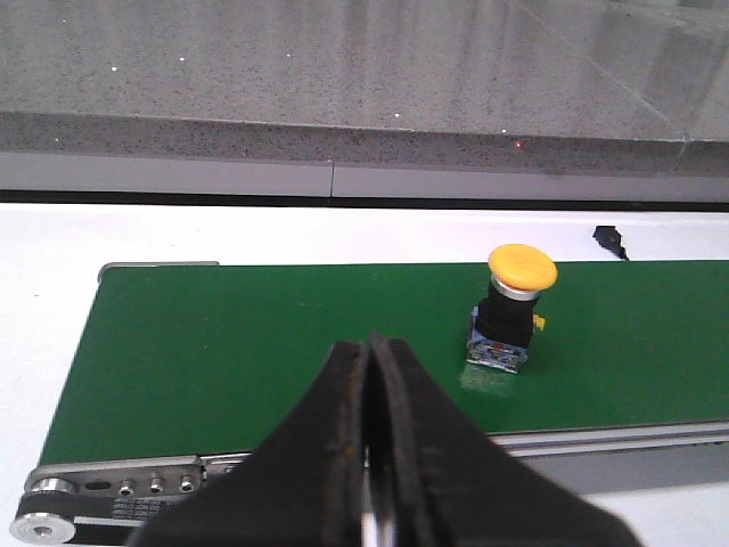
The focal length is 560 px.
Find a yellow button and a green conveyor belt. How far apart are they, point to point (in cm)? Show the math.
Yellow button: pixel (522, 267), depth ≈ 31.9 cm
Green conveyor belt: pixel (196, 356), depth ≈ 33.6 cm
Gap across the image ≈ 19.7 cm
Depth gap = 33.6 - 31.9 = 1.7 cm
Straight-line distance = sqrt(gap across the image^2 + depth gap^2) = sqrt(19.7^2 + 1.7^2) = 19.8 cm
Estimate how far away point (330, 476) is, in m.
0.063
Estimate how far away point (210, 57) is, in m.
0.655
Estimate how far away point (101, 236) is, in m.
0.527
